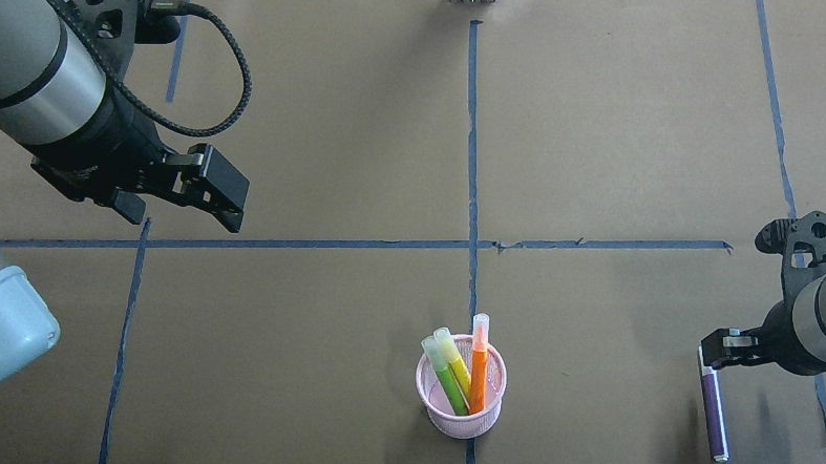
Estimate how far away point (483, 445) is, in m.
0.810
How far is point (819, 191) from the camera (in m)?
0.932
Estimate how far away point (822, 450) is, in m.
0.815
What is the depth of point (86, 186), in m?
0.508
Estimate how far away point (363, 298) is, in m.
0.871
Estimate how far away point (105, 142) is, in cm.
47.8
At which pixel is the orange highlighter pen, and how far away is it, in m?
(479, 344), 0.741 m
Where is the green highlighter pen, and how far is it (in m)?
(431, 349), 0.735 m
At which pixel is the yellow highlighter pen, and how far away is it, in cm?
(451, 351), 75.0 cm
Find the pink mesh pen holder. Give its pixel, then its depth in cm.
(482, 425), 80.3 cm
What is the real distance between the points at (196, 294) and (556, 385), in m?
0.438
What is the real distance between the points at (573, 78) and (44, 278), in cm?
70.9
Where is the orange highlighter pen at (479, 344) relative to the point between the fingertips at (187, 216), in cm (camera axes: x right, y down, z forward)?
25.2, 11.3, 10.4
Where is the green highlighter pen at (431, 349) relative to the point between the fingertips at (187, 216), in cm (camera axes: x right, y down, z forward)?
20.4, 11.7, 9.8
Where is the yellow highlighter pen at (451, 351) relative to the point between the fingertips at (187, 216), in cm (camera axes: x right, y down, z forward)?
22.4, 11.9, 11.3
